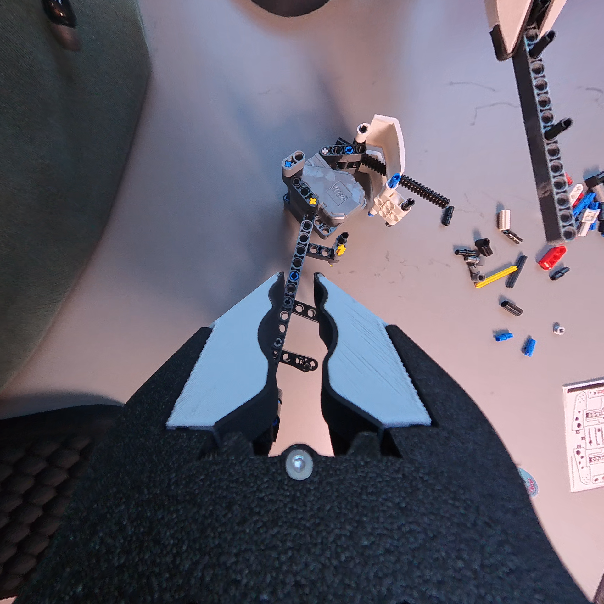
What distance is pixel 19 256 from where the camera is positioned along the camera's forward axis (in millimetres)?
153

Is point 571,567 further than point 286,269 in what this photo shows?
Yes

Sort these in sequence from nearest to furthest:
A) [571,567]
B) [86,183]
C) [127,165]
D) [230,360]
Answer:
1. [230,360]
2. [86,183]
3. [127,165]
4. [571,567]

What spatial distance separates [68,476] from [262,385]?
0.21 m

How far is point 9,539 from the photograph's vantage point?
0.18m

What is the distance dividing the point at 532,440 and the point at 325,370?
287mm

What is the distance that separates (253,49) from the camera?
0.640 ft

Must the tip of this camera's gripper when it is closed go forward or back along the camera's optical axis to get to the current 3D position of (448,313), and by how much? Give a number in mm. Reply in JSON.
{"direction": "forward", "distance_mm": 71}

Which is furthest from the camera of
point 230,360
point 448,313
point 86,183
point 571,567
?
point 571,567

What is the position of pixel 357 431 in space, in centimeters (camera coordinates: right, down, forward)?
(1.5, 3.5, 6.9)

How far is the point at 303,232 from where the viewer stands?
0.15 meters

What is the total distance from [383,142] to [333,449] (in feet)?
0.78

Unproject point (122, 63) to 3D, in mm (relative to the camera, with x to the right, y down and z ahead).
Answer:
(-121, -162, 171)

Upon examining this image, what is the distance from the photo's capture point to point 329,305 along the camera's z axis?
10.7 centimetres

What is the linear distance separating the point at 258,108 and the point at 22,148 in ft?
0.49

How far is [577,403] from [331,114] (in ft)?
1.13

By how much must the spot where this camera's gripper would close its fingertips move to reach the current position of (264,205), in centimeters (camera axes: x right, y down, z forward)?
(-3.0, -6.3, 5.1)

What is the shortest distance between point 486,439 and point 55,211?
243 mm

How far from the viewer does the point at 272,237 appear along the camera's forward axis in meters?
0.20

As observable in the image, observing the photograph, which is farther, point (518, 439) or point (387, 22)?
point (518, 439)

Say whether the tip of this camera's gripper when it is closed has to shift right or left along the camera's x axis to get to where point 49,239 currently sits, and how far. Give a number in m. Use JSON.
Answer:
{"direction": "left", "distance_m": 0.163}

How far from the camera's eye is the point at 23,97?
0.430 feet

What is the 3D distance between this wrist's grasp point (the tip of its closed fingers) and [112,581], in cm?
13.1

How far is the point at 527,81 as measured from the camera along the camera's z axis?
0.12 m

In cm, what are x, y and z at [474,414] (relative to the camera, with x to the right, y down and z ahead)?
(4.5, 2.9, 6.5)

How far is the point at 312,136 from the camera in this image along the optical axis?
0.20 meters
